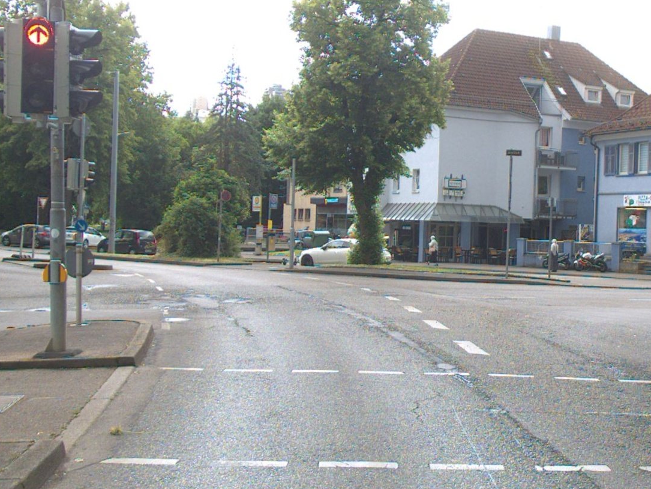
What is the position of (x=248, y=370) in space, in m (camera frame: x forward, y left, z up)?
(10.44, 0.81, -1.27)

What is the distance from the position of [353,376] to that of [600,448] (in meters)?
3.55

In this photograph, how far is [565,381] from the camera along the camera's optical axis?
981 centimetres

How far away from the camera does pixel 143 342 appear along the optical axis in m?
11.9

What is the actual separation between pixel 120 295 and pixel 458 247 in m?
35.3

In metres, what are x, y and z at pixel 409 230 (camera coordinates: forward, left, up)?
(63.08, -5.50, 0.87)

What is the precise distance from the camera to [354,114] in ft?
131

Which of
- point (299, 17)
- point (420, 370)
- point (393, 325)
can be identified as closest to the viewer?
point (420, 370)

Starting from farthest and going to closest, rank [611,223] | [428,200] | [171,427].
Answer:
[428,200] → [611,223] → [171,427]

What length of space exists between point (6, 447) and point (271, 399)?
2.84 m

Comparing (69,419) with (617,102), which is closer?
(69,419)

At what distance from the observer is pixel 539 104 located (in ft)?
202

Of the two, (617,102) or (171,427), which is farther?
(617,102)

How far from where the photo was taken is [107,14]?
7263 cm

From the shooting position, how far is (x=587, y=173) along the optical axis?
60.1 metres

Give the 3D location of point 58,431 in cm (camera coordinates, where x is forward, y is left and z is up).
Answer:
(727, 191, -128)

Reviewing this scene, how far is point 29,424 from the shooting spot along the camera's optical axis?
7.52 meters

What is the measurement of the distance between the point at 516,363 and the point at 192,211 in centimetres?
3385

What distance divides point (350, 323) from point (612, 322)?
5.27 metres

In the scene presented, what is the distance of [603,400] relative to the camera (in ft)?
28.8

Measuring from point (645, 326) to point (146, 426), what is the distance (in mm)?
11794

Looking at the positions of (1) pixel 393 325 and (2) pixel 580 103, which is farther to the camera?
(2) pixel 580 103

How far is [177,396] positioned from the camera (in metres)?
8.83
